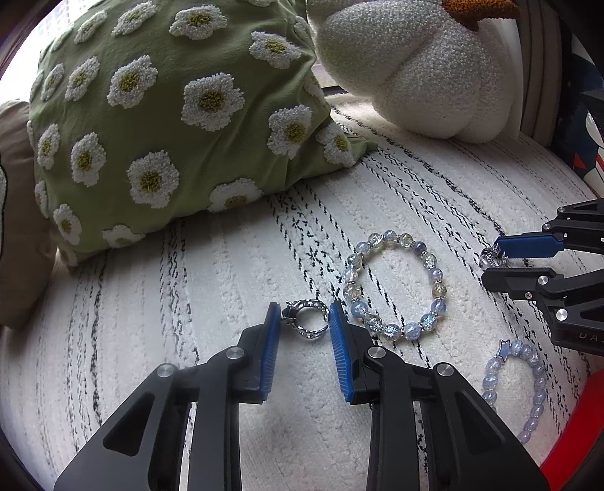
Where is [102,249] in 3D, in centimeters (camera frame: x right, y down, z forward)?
(-20.5, -0.2, 17.5)

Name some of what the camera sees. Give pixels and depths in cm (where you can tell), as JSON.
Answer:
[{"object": "smaller blue bracelet", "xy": [540, 382]}, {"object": "ornate ring", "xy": [315, 305]}, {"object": "green daisy cushion", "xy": [170, 125], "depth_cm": 13.3}, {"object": "white plush cushion", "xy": [415, 68], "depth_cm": 16.8}]

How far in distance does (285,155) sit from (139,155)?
11.8 centimetres

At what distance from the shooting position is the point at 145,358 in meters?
0.122

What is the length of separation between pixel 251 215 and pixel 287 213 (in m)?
0.031

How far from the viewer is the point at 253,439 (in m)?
0.090

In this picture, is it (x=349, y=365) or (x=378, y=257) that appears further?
(x=378, y=257)

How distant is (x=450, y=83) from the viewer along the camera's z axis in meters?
0.162

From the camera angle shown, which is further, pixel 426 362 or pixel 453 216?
pixel 453 216

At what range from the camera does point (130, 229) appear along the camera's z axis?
0.164m

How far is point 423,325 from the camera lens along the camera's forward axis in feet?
0.365

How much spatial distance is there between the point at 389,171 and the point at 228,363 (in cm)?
21.6

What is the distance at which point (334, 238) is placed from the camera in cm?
16.6

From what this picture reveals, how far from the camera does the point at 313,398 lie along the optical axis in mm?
102

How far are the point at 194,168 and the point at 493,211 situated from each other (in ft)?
0.864

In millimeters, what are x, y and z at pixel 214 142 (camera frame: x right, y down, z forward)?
(-64, -80, 150)

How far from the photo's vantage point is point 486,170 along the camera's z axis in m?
0.202

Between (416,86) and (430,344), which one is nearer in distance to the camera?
(430,344)
